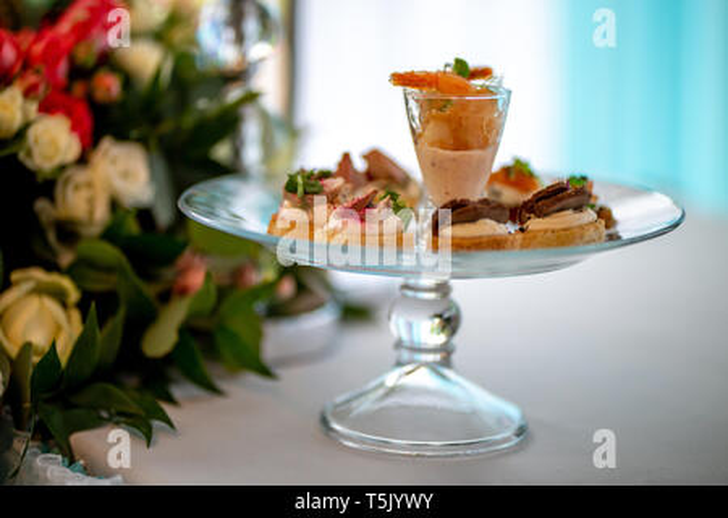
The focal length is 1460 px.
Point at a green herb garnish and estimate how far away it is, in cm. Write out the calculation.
Location: (306, 182)
Edge pixels: (285, 188), (330, 175)
Apparent size = √((330 - 285)² + (188 - 175)²) = 47 px
Physical size ≈ 2.6 cm
Distance from the camera = focal length × physical size / apparent size = 1460 × 2.6 / 47 = 80.8 cm
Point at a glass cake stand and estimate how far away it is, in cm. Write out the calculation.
Location: (423, 318)
Edge pixels: (180, 206), (670, 230)
Apparent size = √((670 - 180)² + (230 - 206)²) = 491 px
Physical size ≈ 27.3 cm
Distance from the camera = focal length × physical size / apparent size = 1460 × 27.3 / 491 = 81.2 cm
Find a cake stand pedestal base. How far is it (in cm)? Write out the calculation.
Location: (424, 390)
Edge pixels: (408, 279), (434, 455)
Apparent size = √((434 - 408)² + (455 - 279)²) = 178 px
Physical size ≈ 9.9 cm
Distance from the camera = focal length × physical size / apparent size = 1460 × 9.9 / 178 = 81.2 cm
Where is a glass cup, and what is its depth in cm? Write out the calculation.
Location: (457, 140)
Edge pixels: (442, 204), (465, 96)
Apparent size = √((465 - 442)² + (204 - 96)²) = 110 px
Physical size ≈ 6.0 cm
Distance from the camera = focal length × physical size / apparent size = 1460 × 6.0 / 110 = 79.6 cm
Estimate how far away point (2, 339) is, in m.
0.814
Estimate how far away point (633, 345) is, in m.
0.975
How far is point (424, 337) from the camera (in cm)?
81.3
